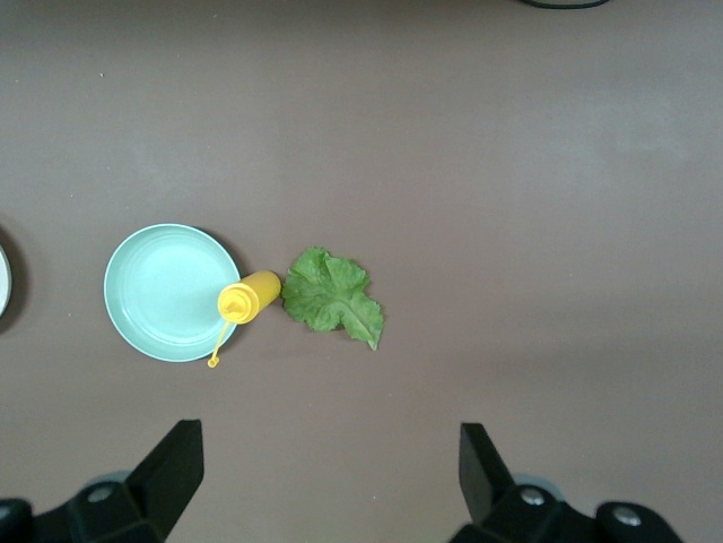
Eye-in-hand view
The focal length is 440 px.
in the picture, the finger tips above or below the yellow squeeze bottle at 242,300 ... below
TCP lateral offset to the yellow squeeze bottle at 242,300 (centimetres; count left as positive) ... +12.1
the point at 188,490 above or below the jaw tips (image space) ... below
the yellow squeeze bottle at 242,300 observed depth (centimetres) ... 48.4
